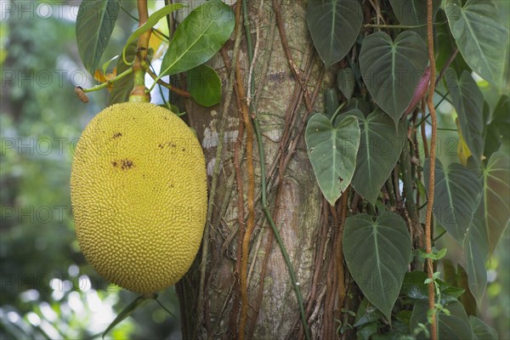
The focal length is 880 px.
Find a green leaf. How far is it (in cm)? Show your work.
Pixel: (377, 256)
Opposite edges: (371, 215), (388, 319)
Size in the image = sqrt((388 - 371)**2 + (319 - 215)**2) = 105 px
True size ~ 19.1 cm
Distance from the camera = focal length * true size / size in the image = 880 * 19.1 / 105 = 160.1 cm
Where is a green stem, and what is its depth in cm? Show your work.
Pixel: (110, 81)
Opposite edges: (83, 91), (132, 70)
Size in the image = sqrt((132 - 83)**2 + (91 - 70)**2) = 53 px
True size ~ 10.4 cm
Distance from the camera = focal length * true size / size in the image = 880 * 10.4 / 53 = 172.7 cm
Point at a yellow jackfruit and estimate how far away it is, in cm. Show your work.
Pixel: (138, 196)
Opposite edges: (133, 103), (144, 291)
Size in the image = sqrt((144 - 133)**2 + (291 - 103)**2) = 188 px
True size ~ 32.6 cm
Distance from the camera = focal length * true size / size in the image = 880 * 32.6 / 188 = 152.6 cm
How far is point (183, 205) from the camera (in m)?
1.52
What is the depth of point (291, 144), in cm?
165.8
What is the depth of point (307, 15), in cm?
168.7
